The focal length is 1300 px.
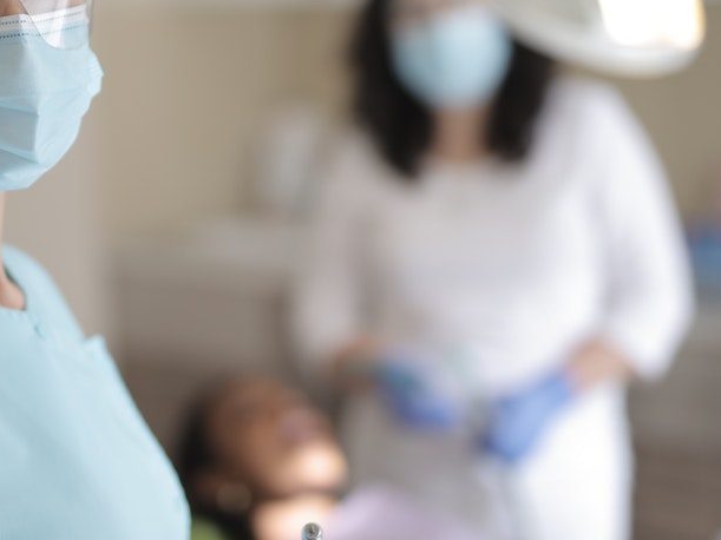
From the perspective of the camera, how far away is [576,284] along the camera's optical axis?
2.38m

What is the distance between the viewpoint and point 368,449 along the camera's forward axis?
2483 mm

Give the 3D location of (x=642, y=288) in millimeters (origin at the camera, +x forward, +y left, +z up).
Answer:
(2433, -509, -32)

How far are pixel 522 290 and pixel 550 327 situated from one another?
0.08 meters

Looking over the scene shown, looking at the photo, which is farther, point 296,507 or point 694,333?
point 694,333

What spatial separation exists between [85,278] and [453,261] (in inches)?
69.1

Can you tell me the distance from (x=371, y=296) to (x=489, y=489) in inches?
17.9

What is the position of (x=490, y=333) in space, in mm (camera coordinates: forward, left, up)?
(2356, -228, -111)

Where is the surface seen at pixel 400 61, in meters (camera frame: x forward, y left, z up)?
(2.41, -0.07, 0.39)

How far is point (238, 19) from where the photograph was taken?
4119mm

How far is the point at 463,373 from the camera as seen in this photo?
2.31 metres

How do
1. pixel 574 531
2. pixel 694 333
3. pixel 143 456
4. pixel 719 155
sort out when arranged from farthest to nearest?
pixel 719 155 > pixel 694 333 > pixel 574 531 > pixel 143 456

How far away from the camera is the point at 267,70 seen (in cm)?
420

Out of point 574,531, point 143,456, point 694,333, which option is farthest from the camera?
point 694,333

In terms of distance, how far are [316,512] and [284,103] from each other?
2024mm

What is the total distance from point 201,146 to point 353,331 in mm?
1700

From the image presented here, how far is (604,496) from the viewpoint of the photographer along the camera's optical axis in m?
2.39

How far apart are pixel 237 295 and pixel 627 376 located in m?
1.42

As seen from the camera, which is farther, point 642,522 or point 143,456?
point 642,522

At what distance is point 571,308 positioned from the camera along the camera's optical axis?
7.82 feet

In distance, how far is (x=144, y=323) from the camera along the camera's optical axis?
3834 mm

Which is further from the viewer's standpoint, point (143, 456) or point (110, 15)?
point (110, 15)

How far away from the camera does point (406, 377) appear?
229 cm
